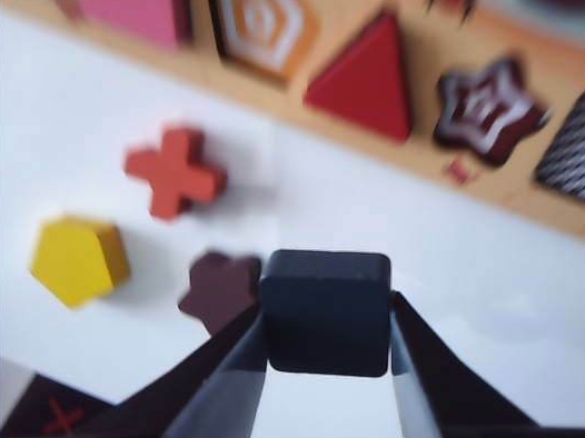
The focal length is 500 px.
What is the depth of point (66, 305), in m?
0.198
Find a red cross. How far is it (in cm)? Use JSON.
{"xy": [177, 173], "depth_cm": 17.8}
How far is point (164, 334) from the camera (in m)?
0.210
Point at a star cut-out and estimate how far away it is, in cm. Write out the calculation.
Pixel: (491, 112)
Endpoints: (436, 141), (524, 87)
Size in pixels = √((524 - 436)² + (141 - 87)²) = 103 px
True size ≈ 3.1 cm
Depth = focal length · true size / size in pixels = 500 · 3.1 / 103 = 15.0 cm
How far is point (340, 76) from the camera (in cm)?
15.0
